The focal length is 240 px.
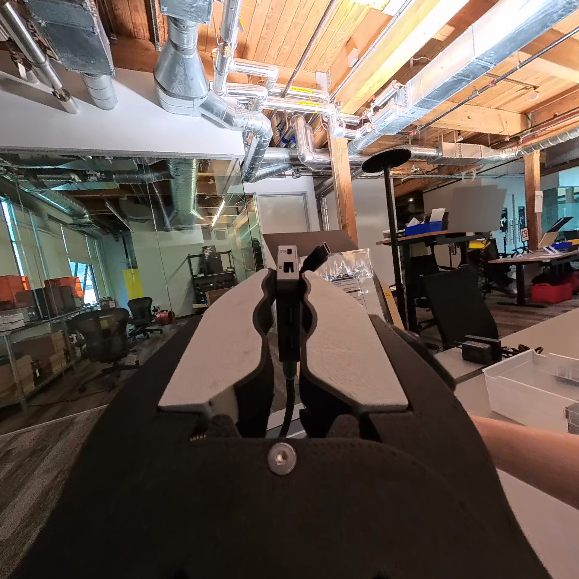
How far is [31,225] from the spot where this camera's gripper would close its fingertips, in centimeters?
650.0

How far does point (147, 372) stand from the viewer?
0.237 ft

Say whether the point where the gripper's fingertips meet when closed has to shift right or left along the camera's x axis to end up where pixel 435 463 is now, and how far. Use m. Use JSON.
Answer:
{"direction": "right", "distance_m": 0.032}

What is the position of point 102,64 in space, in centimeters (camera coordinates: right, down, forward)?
(-135.4, -163.7, 176.4)

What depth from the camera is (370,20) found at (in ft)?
7.83

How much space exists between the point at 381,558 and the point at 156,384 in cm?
6.3

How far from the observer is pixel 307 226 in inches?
182.52

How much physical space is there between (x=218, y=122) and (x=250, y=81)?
0.67 metres

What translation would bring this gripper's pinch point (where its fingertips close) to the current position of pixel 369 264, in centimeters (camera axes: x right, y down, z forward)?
(23.0, -6.1, 55.4)

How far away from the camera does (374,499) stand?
44 mm

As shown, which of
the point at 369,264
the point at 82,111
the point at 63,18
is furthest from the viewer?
the point at 82,111

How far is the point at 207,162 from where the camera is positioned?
372.4 centimetres

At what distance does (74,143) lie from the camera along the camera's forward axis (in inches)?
85.39

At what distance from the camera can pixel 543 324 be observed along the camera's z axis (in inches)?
45.29

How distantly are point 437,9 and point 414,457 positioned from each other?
3.03 metres

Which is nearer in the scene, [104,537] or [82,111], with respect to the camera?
[104,537]

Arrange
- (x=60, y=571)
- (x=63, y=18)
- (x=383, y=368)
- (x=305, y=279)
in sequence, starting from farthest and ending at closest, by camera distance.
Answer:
(x=63, y=18)
(x=305, y=279)
(x=383, y=368)
(x=60, y=571)

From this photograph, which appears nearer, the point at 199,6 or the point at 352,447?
the point at 352,447

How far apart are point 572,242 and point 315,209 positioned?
440.6cm

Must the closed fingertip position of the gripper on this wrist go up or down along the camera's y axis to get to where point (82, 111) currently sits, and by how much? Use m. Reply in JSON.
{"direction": "up", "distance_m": 1.592}

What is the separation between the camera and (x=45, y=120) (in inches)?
82.24

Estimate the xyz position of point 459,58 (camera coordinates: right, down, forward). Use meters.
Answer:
(1.485, -2.020, 2.122)

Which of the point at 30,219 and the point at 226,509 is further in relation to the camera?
the point at 30,219

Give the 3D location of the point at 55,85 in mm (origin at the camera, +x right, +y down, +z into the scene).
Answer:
(-1778, -1553, 1849)

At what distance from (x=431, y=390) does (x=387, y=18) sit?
343.2cm

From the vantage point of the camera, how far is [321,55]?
2.81 metres

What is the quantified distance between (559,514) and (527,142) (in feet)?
22.81
